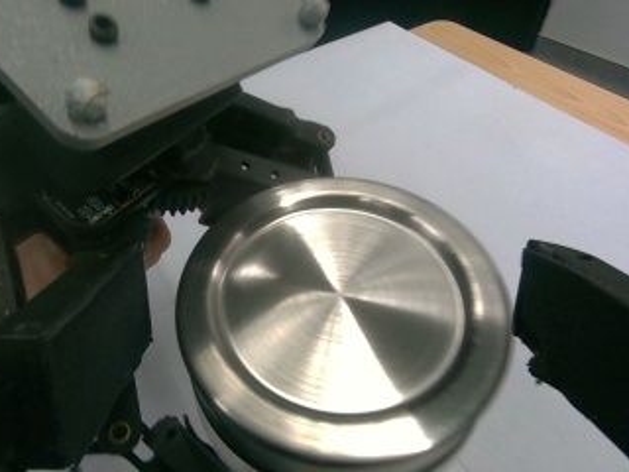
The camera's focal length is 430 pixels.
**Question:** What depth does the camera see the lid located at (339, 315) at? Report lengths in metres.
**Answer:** 0.081 metres

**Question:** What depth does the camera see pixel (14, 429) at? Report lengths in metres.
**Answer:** 0.061 metres

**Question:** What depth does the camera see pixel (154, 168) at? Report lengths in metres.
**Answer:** 0.099 metres

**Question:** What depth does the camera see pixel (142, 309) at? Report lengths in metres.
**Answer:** 0.096 metres

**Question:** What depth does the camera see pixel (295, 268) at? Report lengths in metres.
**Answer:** 0.092 metres

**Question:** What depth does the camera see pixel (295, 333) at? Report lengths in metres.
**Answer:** 0.077 metres

